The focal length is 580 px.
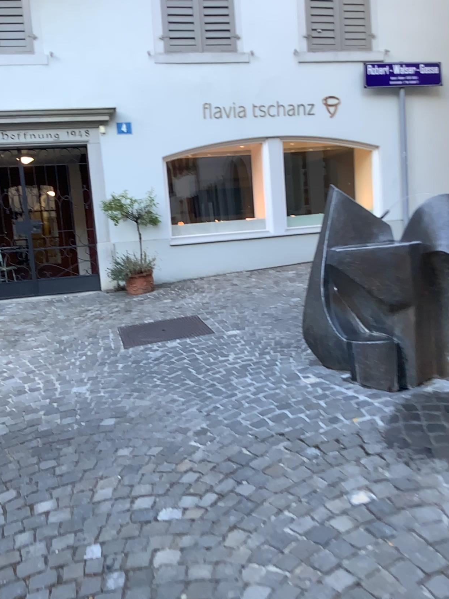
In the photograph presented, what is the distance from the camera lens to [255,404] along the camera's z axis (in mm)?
3410

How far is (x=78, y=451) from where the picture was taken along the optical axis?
3142 millimetres

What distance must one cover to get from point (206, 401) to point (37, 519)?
1.30 m

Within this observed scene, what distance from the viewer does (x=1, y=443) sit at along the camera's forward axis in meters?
3.35

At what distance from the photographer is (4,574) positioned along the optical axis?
219 cm

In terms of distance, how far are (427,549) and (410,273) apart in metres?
1.67

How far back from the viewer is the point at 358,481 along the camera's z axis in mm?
2449

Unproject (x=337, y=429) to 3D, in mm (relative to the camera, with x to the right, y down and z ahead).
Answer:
(564, 650, 2912)

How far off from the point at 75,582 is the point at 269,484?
0.88m

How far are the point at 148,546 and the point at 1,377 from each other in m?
2.67

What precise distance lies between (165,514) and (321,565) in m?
0.73

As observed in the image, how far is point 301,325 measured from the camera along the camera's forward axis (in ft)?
12.9

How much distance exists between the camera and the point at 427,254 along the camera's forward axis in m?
3.34

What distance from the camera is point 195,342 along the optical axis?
4.93 metres

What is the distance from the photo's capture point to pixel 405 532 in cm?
208

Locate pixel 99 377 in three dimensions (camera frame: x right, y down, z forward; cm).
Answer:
(-93, 58, 430)

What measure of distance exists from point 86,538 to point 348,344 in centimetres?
190

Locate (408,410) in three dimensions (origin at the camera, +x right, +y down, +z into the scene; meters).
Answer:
(0.93, 0.56, 2.96)
